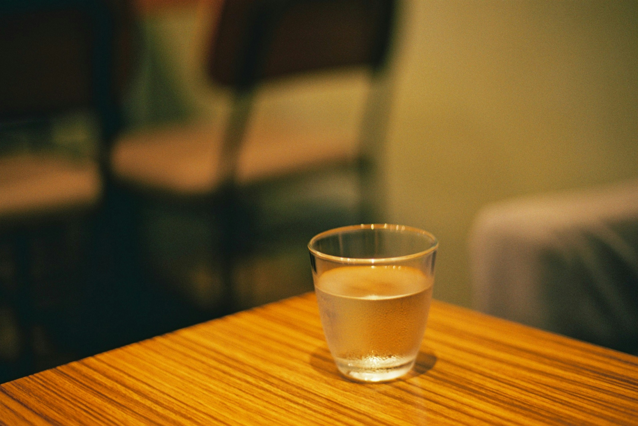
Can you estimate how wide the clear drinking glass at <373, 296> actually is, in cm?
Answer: Roughly 6.9cm.
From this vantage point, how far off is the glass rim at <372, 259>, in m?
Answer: I'd estimate 0.545m.
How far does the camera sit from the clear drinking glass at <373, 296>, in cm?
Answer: Somewhere near 53.6cm.
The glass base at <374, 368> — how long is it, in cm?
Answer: Best guess, 4.5cm.
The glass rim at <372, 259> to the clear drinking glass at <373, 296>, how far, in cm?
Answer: About 2.4cm, straight-line.
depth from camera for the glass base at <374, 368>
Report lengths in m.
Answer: Looks like 0.549m.
